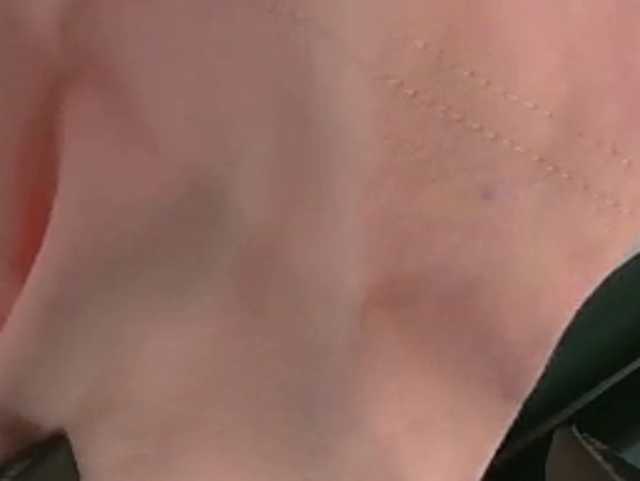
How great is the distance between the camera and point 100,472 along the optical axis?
15.1cm

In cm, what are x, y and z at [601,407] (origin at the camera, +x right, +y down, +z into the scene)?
(5.0, 3.0, 17.1)

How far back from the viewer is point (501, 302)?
15.3 centimetres

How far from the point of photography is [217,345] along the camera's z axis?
5.75 inches

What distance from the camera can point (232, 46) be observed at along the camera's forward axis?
5.33 inches

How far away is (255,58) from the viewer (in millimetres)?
136

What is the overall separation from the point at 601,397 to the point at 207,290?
0.075 metres

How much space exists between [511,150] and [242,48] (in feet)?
0.137

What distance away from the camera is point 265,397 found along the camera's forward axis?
149 millimetres

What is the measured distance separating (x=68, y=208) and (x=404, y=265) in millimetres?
50

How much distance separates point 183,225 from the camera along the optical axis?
138 mm

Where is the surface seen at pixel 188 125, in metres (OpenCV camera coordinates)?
(-0.018, -0.015, 0.136)

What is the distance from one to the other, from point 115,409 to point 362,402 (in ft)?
0.125

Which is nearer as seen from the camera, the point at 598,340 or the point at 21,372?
the point at 21,372

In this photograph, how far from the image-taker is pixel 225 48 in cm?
13.5

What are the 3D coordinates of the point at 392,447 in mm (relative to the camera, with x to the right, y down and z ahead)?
(12, 33, 154)

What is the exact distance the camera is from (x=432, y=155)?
14.5cm

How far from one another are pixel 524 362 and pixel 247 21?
6.8cm

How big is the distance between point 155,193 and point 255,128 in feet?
0.054
